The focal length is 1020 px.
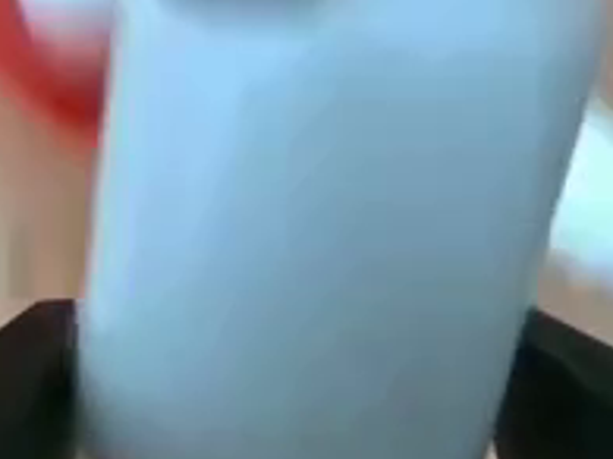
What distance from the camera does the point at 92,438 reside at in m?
0.092

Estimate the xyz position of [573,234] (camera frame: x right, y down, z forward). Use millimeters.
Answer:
(71, 1, 284)

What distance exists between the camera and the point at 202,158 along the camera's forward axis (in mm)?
75

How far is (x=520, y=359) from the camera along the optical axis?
0.099m

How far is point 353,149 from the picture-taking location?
7.3 centimetres

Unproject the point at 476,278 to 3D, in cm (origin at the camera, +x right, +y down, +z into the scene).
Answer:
(1.3, 0.4, 8.1)

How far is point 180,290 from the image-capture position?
0.264 ft

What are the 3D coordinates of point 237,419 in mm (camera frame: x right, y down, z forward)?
(-6, 16, 85)

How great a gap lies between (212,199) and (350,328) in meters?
0.015

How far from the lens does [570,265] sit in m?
0.314

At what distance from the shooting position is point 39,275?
0.283m

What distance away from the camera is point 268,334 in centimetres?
8.1

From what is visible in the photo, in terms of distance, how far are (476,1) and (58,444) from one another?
53 millimetres

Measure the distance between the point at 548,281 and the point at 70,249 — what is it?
5.53 inches

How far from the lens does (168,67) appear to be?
0.240 ft
